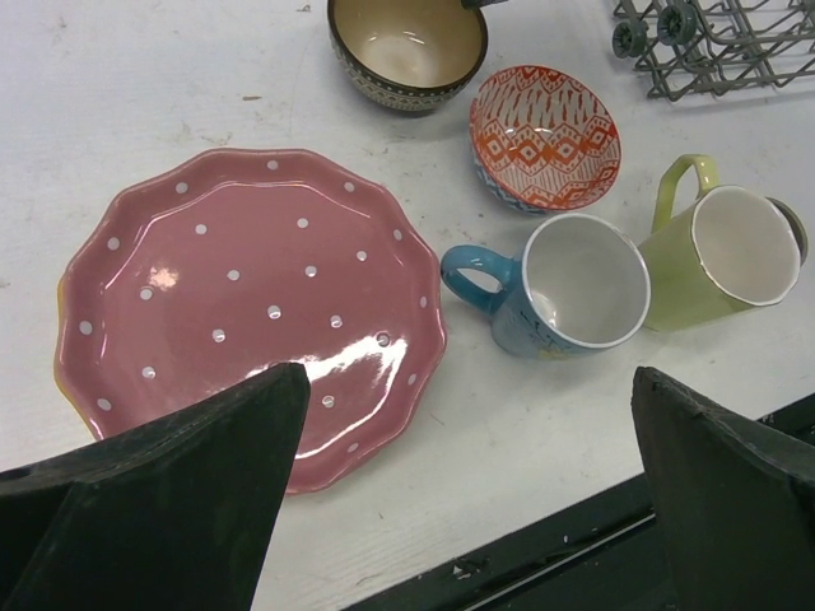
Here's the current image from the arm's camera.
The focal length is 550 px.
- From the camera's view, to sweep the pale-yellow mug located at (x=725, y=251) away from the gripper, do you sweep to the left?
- No
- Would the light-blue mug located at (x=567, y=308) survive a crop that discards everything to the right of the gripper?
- No
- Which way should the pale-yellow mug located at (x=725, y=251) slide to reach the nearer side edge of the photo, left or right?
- Right
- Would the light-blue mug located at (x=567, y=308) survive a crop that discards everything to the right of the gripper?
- No
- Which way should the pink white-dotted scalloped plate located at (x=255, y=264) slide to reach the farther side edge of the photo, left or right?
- Right
